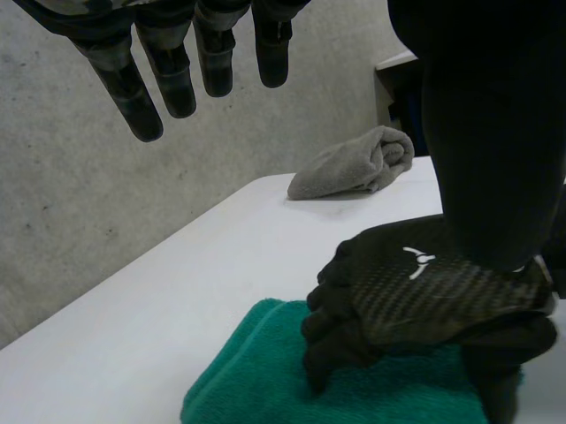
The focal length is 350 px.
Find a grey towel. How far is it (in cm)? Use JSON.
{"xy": [354, 162], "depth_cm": 58.4}
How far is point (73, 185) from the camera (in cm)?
62.3
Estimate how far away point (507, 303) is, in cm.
16.3
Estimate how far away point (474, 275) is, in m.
0.177
